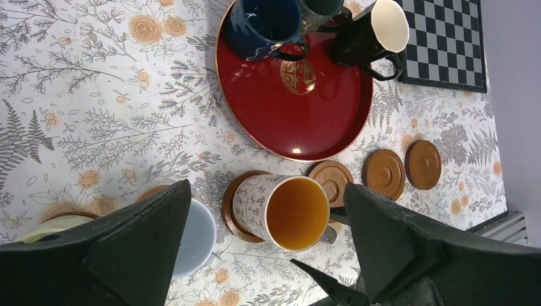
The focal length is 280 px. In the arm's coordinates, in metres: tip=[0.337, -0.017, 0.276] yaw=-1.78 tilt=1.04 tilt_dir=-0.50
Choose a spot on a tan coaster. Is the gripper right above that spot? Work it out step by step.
Tan coaster: pixel (241, 233)
Going straight down, the gripper lands at: (188, 186)
Offset right in the picture ≈ 0.078 m
Offset up in the picture ≈ -0.068 m
Picture right, in the arm's axes = (cos(yaw), sin(yaw)) = (cos(-1.78), sin(-1.78)) = (-0.208, -0.978)
Picture up, in the arm's axes = (-sin(yaw), cos(yaw)) = (0.978, -0.208)
Move = offset right × picture right + offset up × picture up = 0.078 × (-0.208, -0.978) + (-0.068) × (0.978, -0.208) = (-0.083, -0.062) m
New position = tip + move = (0.337, -0.017) + (-0.083, -0.062) = (0.254, -0.079) m
Length of the move = √((-0.083)² + (-0.062)²) = 0.104 m
Lined up (within 0.02 m)? 0.104 ≥ 0.02, so no
